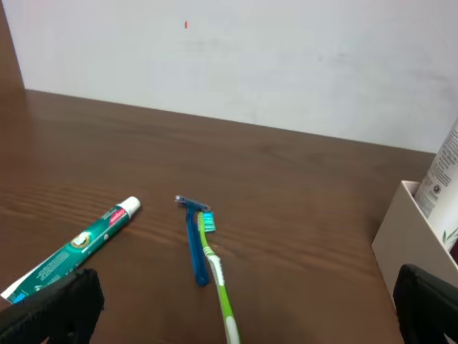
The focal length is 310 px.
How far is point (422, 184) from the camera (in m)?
0.287
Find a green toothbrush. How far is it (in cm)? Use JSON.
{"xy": [205, 220], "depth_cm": 35.3}
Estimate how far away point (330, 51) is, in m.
0.526
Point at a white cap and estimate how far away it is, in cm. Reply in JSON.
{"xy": [131, 204], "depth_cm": 34.7}
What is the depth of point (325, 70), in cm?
54.4
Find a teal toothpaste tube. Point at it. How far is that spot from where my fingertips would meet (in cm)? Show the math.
Where the fingertips would meet: at (237, 282), depth ≈ 9.5 cm
Teal toothpaste tube: at (68, 258), depth ≈ 28.2 cm
Forward = object depth - fingertip depth = 28.2 - 9.5 = 18.7 cm
Right of the fingertips ≈ -15.7 cm
Down from the fingertips ≈ 4.5 cm
Total distance = √(forward² + right² + down²) = √(18.7² + (-15.7)² + 4.5²) = 24.8 cm
